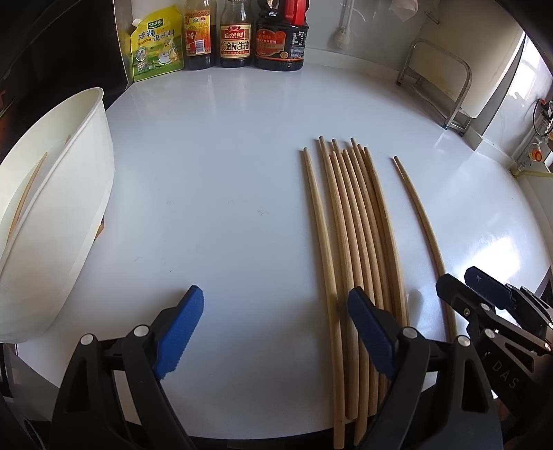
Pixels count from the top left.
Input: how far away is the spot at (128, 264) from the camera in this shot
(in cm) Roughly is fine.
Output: 12 centimetres
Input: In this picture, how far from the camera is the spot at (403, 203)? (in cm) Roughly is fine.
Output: 17 centimetres
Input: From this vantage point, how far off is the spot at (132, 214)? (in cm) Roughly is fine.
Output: 14 centimetres
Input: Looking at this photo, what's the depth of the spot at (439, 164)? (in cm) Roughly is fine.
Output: 22 centimetres
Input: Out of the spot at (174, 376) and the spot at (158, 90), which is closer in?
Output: The spot at (174, 376)
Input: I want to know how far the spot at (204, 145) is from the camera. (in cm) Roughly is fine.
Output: 19 centimetres
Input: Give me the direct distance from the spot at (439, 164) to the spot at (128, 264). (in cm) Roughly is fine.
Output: 36 centimetres
